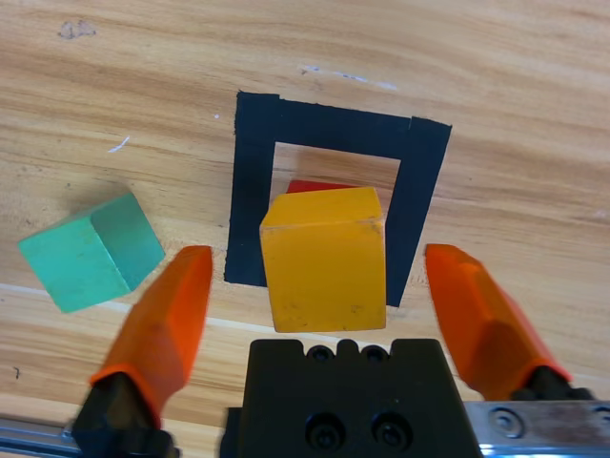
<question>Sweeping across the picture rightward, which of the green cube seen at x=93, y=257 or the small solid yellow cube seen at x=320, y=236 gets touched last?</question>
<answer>the small solid yellow cube</answer>
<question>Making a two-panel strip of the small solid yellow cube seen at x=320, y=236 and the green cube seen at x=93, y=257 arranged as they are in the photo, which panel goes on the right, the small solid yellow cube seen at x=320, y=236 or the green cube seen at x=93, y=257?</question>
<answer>the small solid yellow cube</answer>
